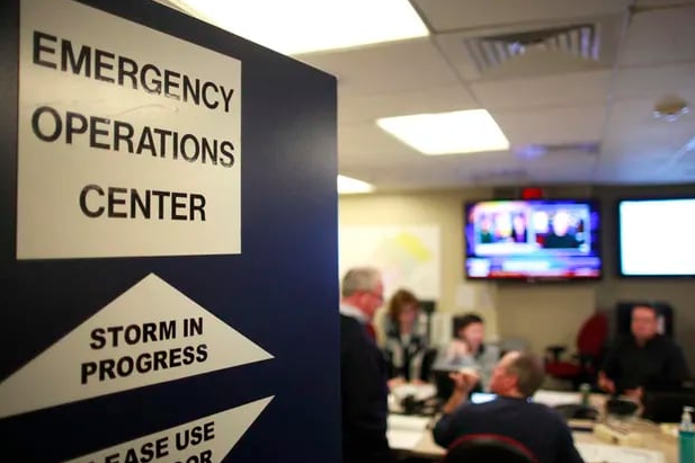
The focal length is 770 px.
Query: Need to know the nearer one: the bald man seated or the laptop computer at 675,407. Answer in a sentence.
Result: In the comparison between the bald man seated and the laptop computer at 675,407, the closer to the camera is the bald man seated.
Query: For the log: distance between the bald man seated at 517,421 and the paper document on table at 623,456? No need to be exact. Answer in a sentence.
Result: The paper document on table at 623,456 lies at a distance from the bald man seated at 517,421 of about 0.6 m.
